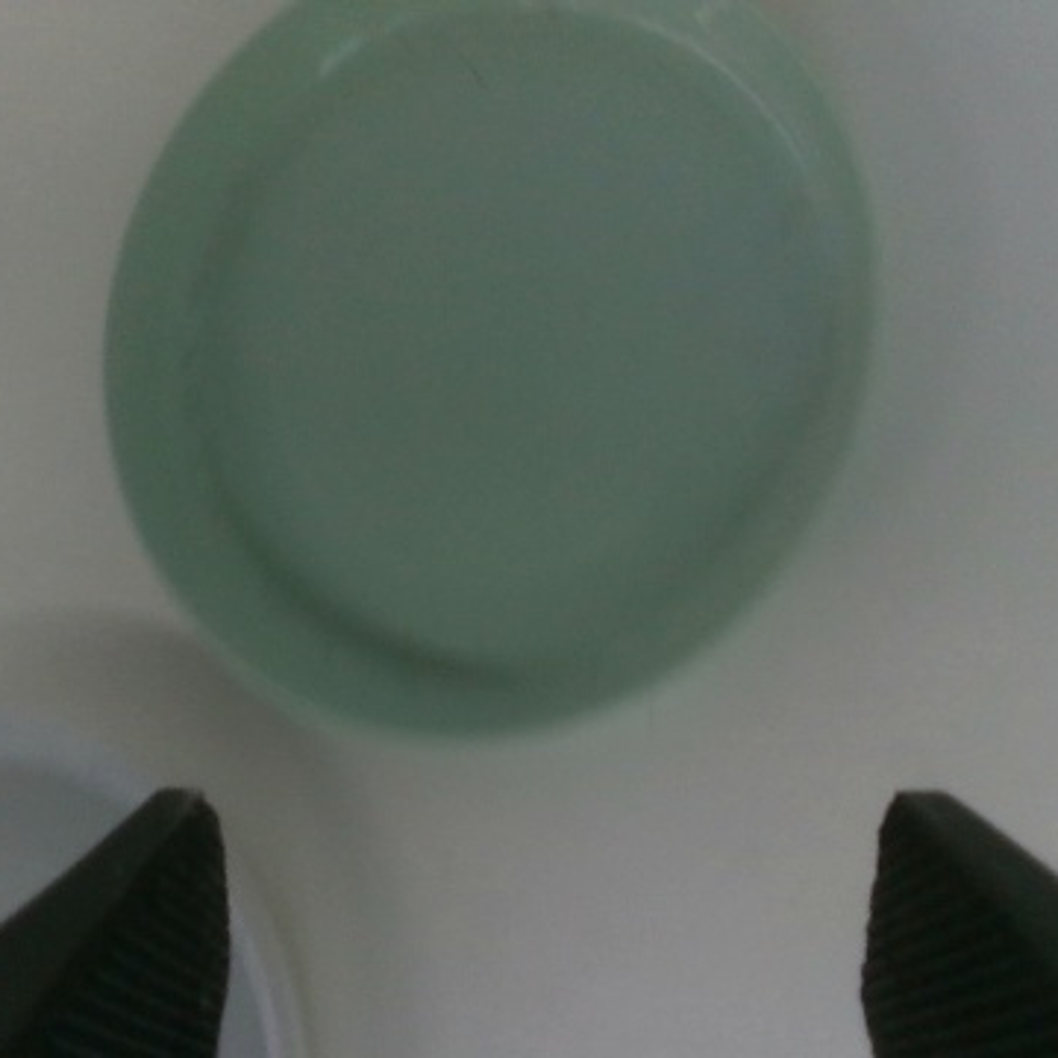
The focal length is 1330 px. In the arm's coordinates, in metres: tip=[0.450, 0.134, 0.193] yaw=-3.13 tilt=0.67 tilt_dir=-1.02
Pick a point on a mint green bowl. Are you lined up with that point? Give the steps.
Mint green bowl: at (495, 280)
Going straight down, the gripper lands at: (825, 841)
Gap right in the image ≈ -0.070 m
Gap up in the image ≈ 0.131 m
Image right, in the arm's axes = (cos(yaw), sin(yaw)) = (cos(-3.13), sin(-3.13)) = (-1.000, -0.012)
Image up, in the arm's axes = (-sin(yaw), cos(yaw)) = (0.012, -1.000)
Move = gap right × image right + gap up × image up = -0.070 × (-1.000, -0.012) + 0.131 × (0.012, -1.000) = (0.072, -0.130) m
Target = tip + move = (0.450, 0.134) + (0.072, -0.130) = (0.522, 0.004) m
Length of the move = √(0.072² + (-0.130)²) = 0.149 m
Lined up (within 0.02 m)? 0.149 ≥ 0.02, so no
